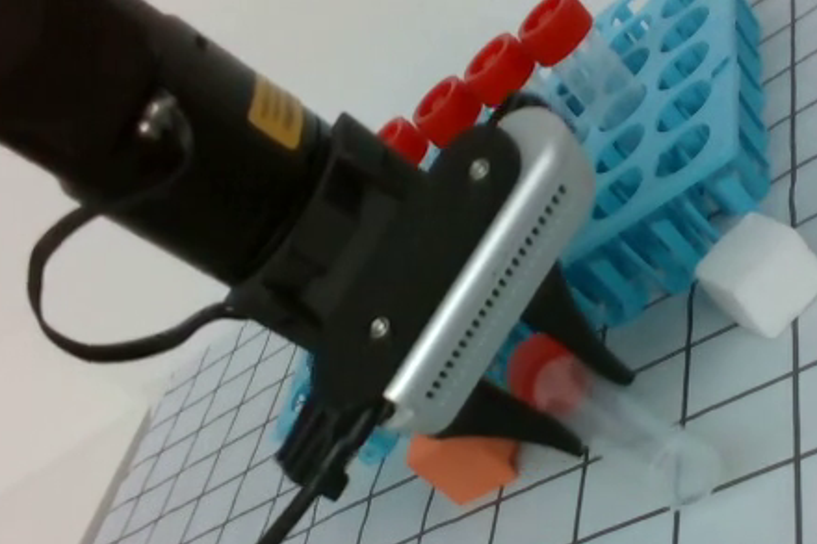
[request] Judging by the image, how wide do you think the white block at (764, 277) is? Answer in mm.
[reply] 40 mm
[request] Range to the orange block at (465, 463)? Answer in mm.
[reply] 455 mm
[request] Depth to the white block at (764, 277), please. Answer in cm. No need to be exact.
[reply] 39 cm
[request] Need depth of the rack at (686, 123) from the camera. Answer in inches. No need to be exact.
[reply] 17 in
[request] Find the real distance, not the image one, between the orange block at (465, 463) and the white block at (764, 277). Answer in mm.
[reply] 142 mm
